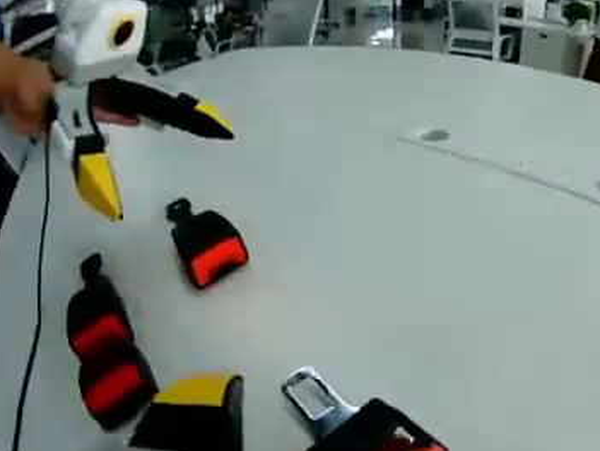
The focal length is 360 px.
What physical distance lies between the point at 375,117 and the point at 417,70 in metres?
0.358

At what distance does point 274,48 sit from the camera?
1.536 m

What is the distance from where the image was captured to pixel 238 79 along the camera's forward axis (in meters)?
0.991

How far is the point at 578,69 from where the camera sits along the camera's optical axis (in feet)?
6.773

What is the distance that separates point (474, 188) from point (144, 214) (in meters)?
0.367

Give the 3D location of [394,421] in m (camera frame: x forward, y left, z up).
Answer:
(0.137, -0.035, -0.085)

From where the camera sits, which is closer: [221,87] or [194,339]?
[194,339]

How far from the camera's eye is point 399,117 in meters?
0.516

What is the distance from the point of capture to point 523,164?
1.115 ft

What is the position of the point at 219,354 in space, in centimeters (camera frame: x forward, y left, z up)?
(22.3, 5.7, -8.2)

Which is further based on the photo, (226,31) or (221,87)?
(226,31)

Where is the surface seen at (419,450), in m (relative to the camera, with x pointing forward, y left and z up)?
(0.122, -0.042, -0.093)

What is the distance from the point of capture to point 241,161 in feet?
1.530

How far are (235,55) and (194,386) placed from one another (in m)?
1.715

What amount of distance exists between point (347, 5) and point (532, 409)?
6554 millimetres

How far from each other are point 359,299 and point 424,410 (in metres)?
0.091

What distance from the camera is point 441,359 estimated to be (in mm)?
185

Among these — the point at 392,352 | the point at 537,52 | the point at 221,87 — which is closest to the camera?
the point at 392,352

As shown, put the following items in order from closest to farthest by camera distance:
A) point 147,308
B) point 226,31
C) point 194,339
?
1. point 194,339
2. point 147,308
3. point 226,31

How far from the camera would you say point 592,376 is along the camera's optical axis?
141 millimetres

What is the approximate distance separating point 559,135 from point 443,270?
332 mm

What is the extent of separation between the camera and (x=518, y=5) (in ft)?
11.116

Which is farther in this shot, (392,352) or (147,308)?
(147,308)
